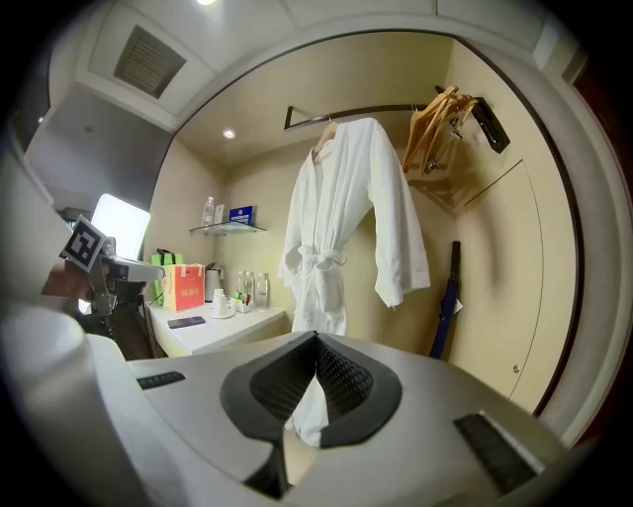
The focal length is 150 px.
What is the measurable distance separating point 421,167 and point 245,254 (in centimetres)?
116.7

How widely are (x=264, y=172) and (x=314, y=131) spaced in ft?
1.513

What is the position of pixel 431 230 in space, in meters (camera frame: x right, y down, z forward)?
(0.558, -0.129, 0.624)

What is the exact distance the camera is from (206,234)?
106.5 cm

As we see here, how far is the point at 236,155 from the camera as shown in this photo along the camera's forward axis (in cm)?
102.4

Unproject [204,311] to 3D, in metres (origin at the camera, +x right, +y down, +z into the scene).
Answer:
(-0.628, 0.303, 0.692)

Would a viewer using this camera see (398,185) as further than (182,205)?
No

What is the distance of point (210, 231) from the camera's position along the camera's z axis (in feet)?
3.263

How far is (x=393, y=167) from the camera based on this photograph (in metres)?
0.320

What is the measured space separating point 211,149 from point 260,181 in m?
0.525

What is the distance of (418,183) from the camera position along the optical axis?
0.650m

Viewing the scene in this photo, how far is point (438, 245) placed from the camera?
610 millimetres

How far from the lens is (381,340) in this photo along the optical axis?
2.215 ft

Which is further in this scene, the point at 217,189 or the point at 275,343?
the point at 217,189

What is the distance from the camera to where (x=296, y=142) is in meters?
0.922

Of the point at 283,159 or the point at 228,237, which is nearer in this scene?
the point at 283,159

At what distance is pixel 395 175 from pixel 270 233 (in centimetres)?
79.8

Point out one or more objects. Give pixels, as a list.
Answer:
- rail (355, 111)
